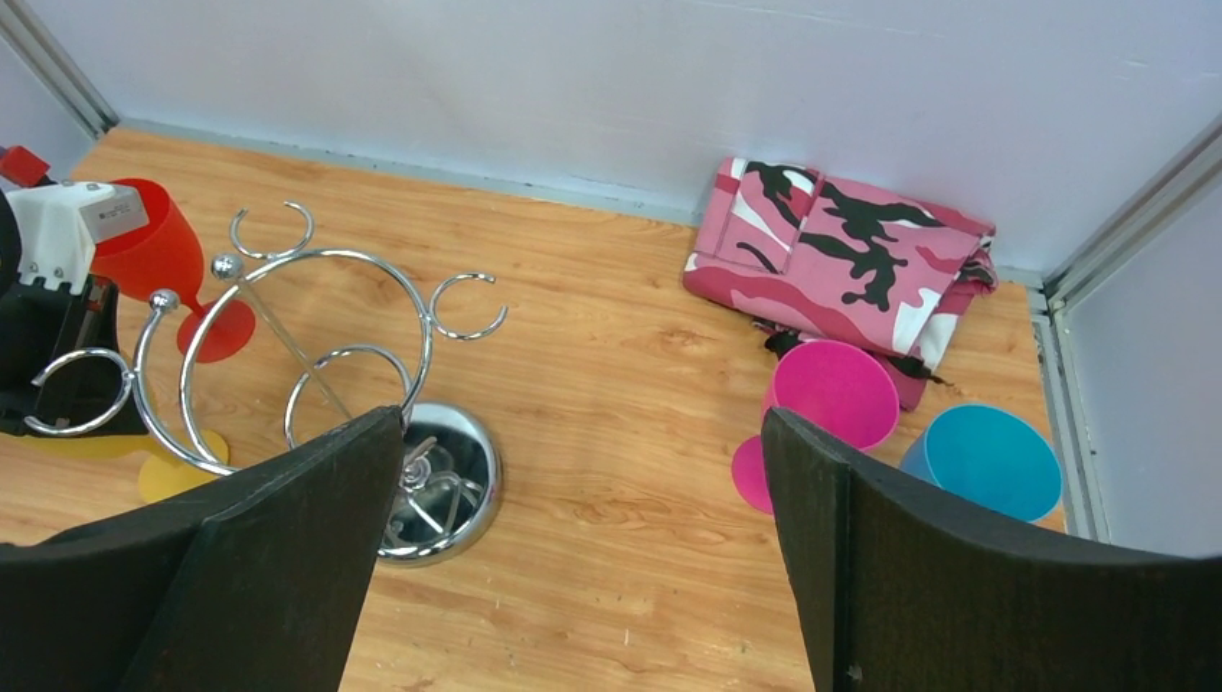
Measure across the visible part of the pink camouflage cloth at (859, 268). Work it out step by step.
Physical size ~ 26.4 cm
Opposite edges: (714, 190), (957, 321)
Apparent size = sqrt((957 - 714)**2 + (321 - 190)**2) = 276 px
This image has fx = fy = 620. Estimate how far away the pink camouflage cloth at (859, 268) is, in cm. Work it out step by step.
Distance from the camera = focal length * physical size / apparent size = 620 * 26.4 / 276 = 59.3 cm
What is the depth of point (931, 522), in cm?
7.8
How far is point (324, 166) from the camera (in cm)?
74.2
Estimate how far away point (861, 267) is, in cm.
58.0
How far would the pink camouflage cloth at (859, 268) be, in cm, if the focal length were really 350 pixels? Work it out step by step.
Distance from the camera = focal length * physical size / apparent size = 350 * 26.4 / 276 = 33.5 cm
